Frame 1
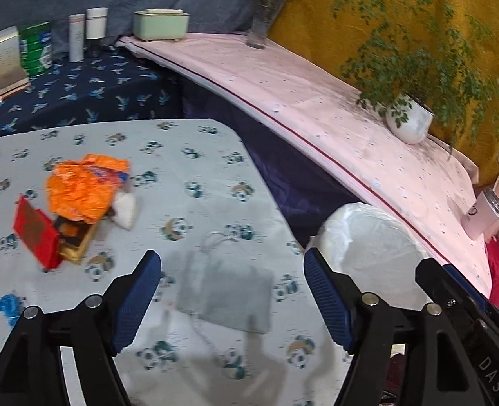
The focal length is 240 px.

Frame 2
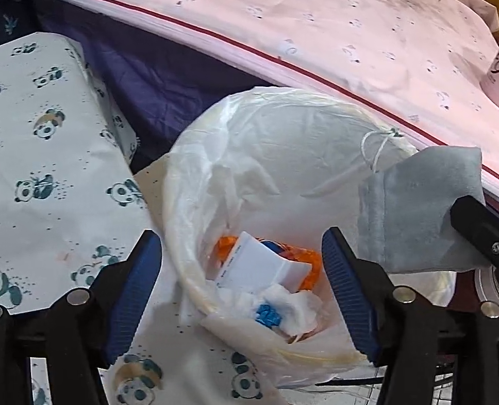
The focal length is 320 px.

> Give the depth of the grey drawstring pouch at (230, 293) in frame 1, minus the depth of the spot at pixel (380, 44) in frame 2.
-12.6 cm
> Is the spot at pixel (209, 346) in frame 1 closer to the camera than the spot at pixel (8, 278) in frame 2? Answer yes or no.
no
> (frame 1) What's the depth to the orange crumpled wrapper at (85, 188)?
21.5 cm
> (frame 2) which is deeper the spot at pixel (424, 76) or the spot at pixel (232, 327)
the spot at pixel (424, 76)
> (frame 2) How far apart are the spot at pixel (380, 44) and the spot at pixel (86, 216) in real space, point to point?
41.2 cm
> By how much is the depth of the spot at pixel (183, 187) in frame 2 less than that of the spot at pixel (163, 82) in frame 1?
46.4 cm
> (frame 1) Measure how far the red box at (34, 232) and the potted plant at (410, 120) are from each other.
89.1 cm
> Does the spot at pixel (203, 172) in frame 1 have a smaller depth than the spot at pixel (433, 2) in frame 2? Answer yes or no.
yes
